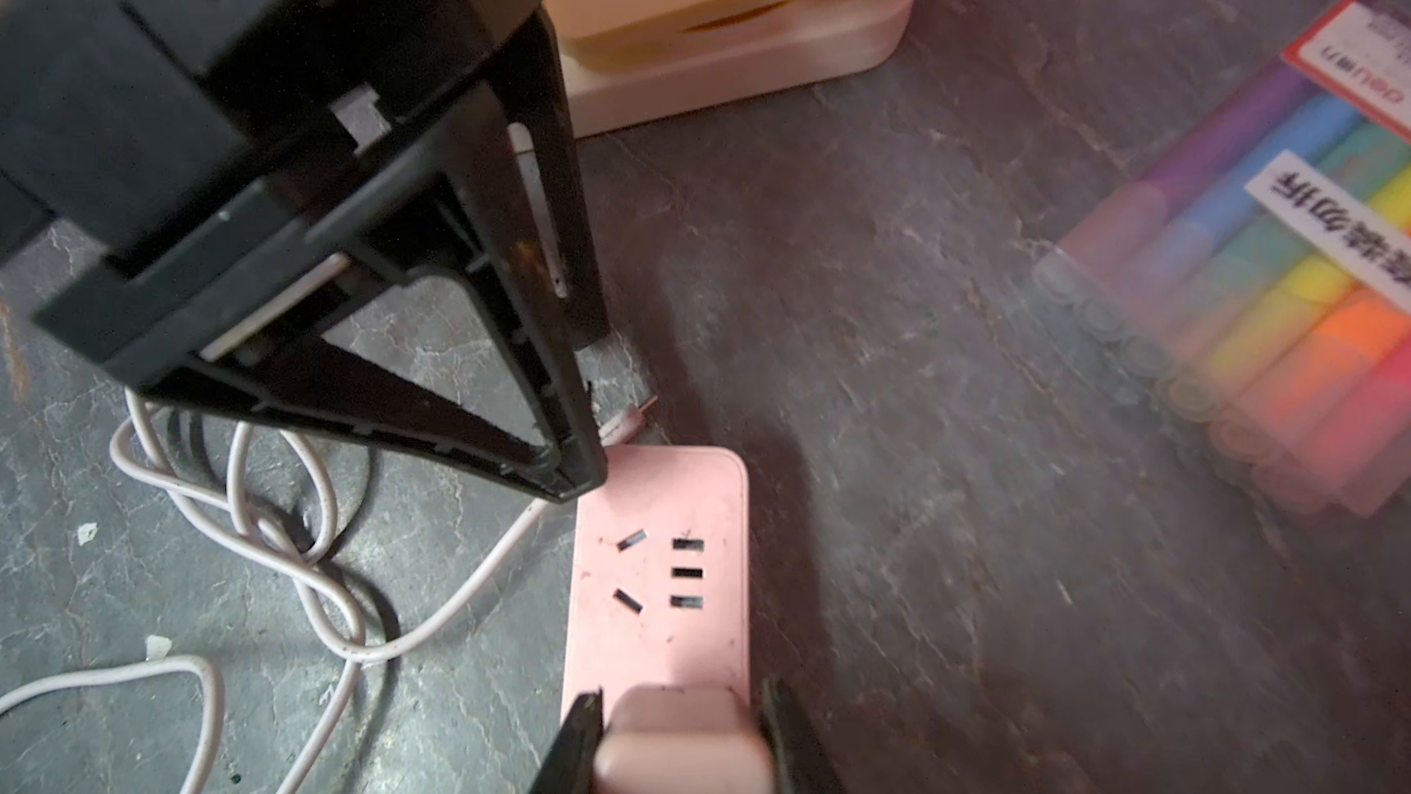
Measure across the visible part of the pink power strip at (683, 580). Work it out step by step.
Actual size ≈ 4.3 cm
Edges: (573, 581), (747, 580)
Size in the image = sqrt((747 - 573)^2 + (581 - 580)^2) = 174 px
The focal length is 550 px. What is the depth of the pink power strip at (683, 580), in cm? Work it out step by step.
Distance = focal length * actual size / size in the image = 550 * 4.3 / 174 = 13.6 cm
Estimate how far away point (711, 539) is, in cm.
13.6
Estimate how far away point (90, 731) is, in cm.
16.7
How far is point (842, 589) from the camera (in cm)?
15.7
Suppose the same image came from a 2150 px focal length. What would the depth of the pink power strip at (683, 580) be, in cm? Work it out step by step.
Distance = focal length * actual size / size in the image = 2150 * 4.3 / 174 = 53.1 cm
